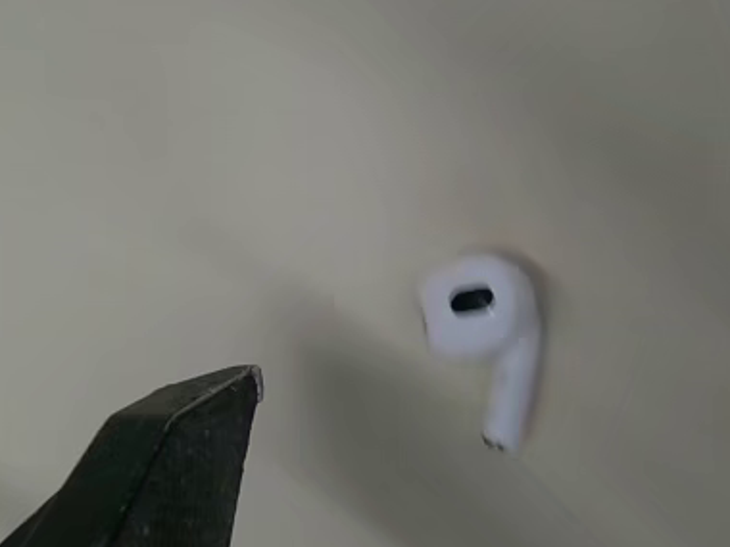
Tell me the distance from the viewpoint to pixel (373,252). (in centimeters)
=> 11.9 centimeters
Depth-wise, which is further back, pixel (454,417) or pixel (208,501)?
=> pixel (454,417)
Need to know how much deeper pixel (358,334) is than pixel (81,478). (in centimeters)
=> 5.1 centimeters
